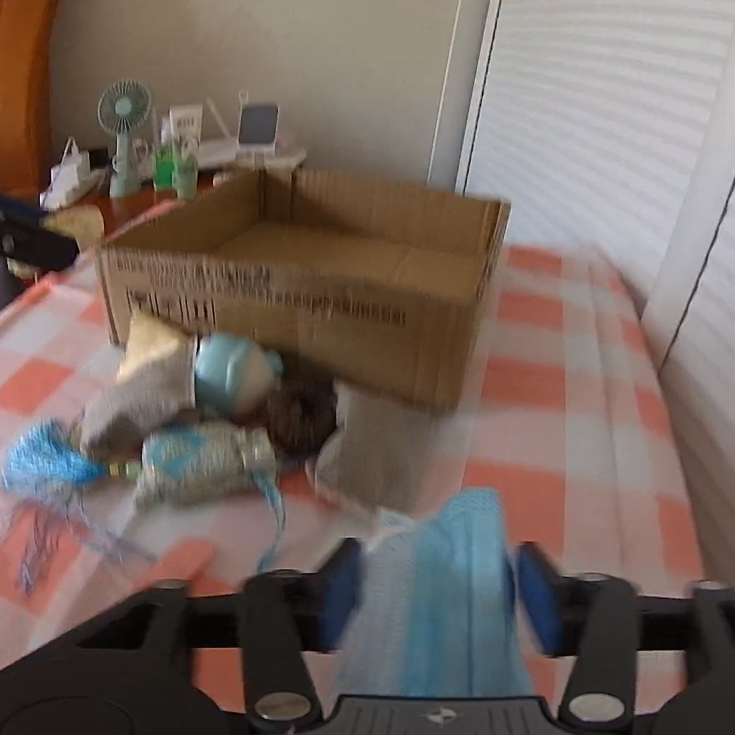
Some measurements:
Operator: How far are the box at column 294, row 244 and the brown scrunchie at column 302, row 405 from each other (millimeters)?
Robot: 244 mm
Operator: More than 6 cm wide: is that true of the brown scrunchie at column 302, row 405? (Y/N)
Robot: N
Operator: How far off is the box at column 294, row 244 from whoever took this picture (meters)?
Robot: 0.460 m
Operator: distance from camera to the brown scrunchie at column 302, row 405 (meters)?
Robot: 0.285 m
